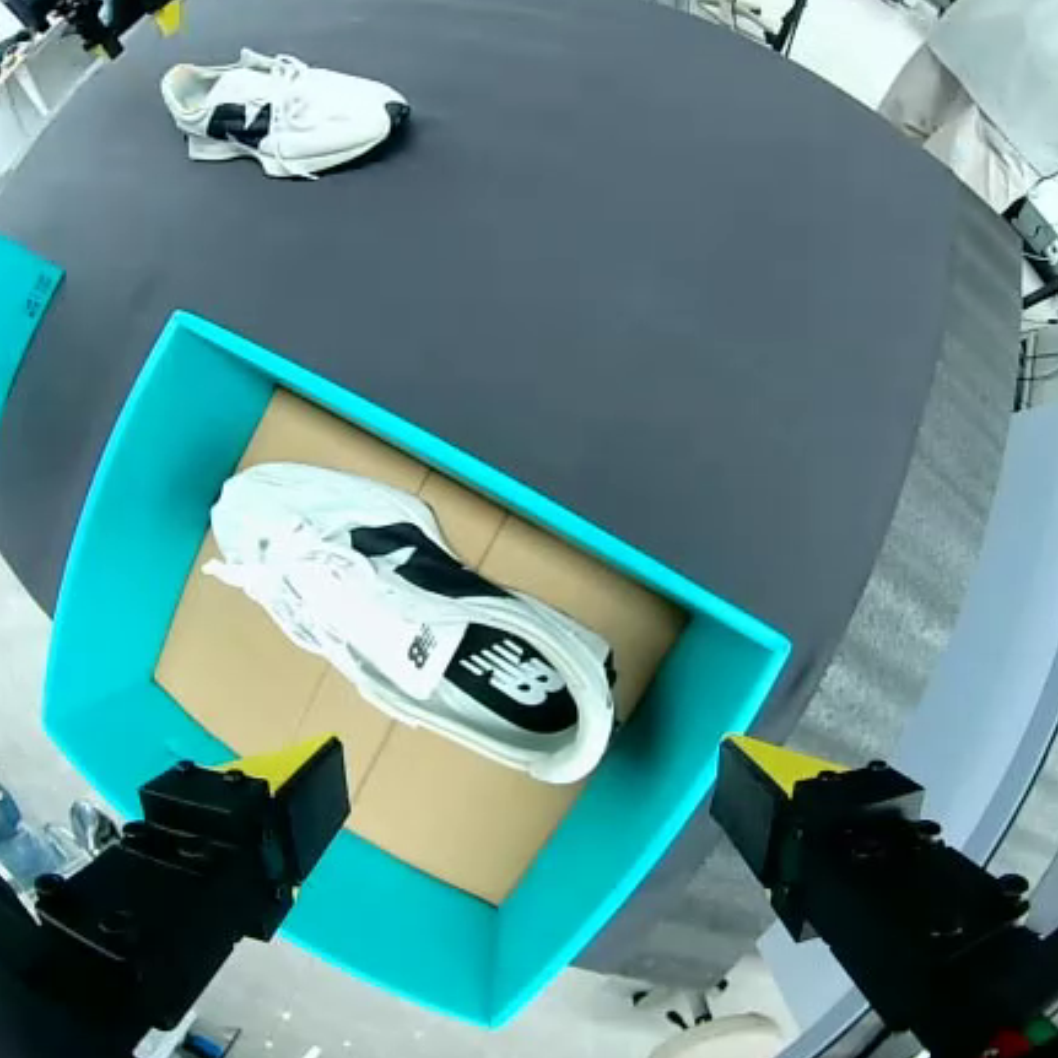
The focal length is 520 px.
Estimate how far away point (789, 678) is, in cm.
35.8
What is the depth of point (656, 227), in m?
0.360
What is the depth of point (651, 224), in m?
0.360
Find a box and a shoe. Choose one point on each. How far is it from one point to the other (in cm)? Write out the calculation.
Box: at (470, 958), depth: about 27.8 cm
Shoe: at (344, 558), depth: about 26.2 cm
Gap in the image plane: about 28.7 cm
Depth gap = 27.8 - 26.2 = 1.6 cm
Total distance = sqrt(gap in the image plane^2 + depth gap^2) = sqrt(28.7^2 + 1.6^2) = 28.7 cm
